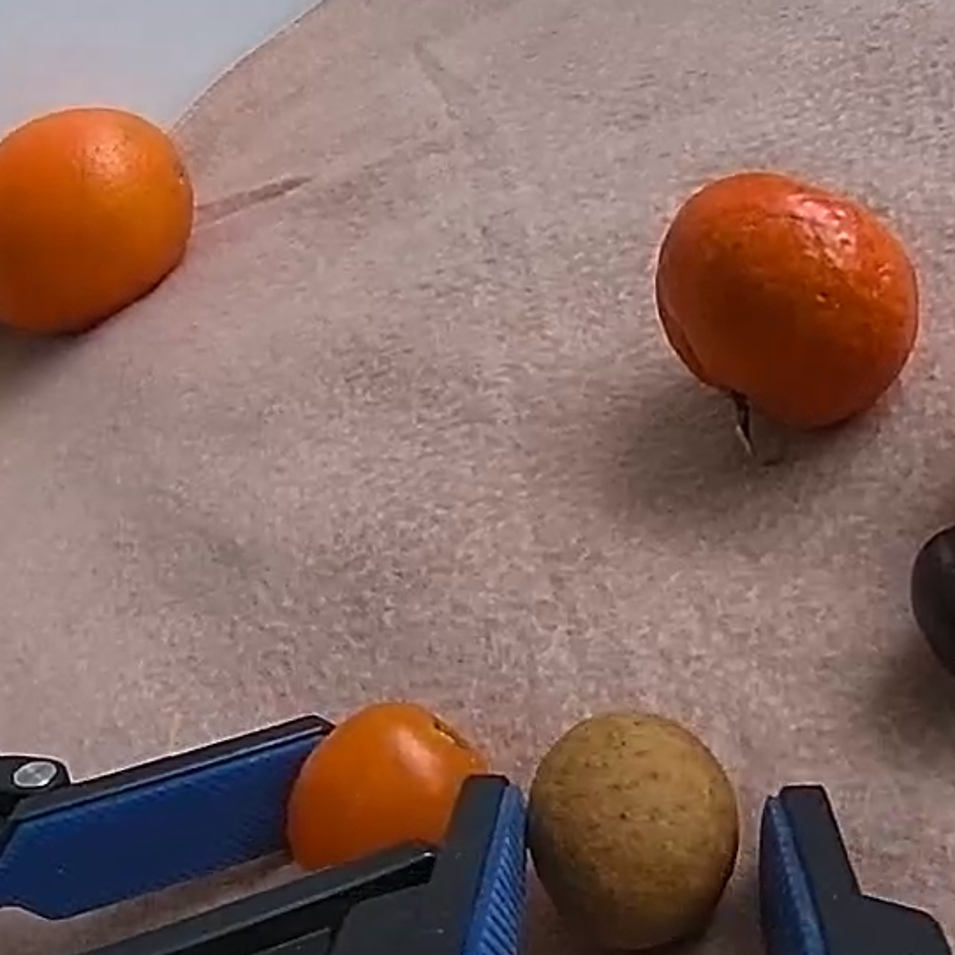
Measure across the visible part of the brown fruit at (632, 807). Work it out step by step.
Actual span ≈ 2.7 cm
Edge pixels: (632, 714), (632, 950)
Span in the image = 950 - 714 = 236 px
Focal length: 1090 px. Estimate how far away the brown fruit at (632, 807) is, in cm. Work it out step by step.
Distance = focal length · actual span / span in the image = 1090 · 2.7 / 236 = 12.5 cm
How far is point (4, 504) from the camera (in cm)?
23.9
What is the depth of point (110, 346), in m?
0.27
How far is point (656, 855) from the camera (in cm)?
11.5
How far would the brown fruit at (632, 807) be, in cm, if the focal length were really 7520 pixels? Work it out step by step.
Distance = focal length · actual span / span in the image = 7520 · 2.7 / 236 = 86.0 cm
